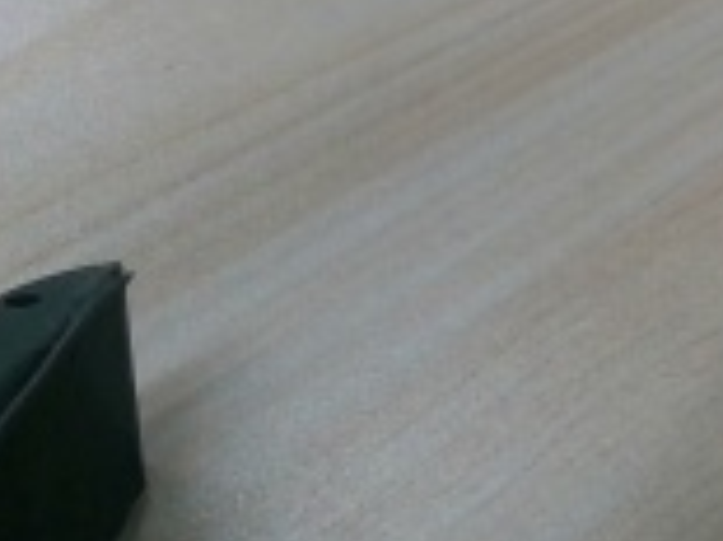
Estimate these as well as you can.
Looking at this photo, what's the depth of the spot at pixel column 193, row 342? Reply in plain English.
Somewhere near 0.12m.
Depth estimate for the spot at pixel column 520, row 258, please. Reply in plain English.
That's 0.12m.
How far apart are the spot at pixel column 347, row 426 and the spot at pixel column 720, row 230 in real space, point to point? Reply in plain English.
Somewhere around 0.05m.
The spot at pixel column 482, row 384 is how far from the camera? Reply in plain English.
I'd estimate 0.11m.
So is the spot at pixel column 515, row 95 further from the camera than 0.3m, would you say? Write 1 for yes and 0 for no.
0
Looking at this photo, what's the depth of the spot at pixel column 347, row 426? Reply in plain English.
Approximately 0.11m.
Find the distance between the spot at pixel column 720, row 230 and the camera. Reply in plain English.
0.12m from the camera.
